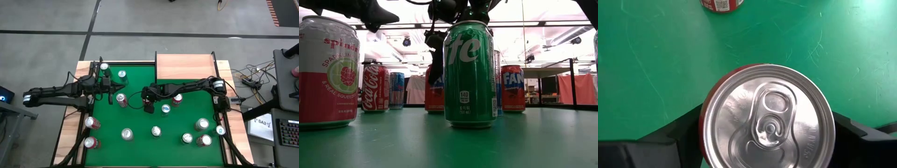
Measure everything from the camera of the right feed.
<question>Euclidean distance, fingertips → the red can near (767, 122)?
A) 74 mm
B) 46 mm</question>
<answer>B) 46 mm</answer>
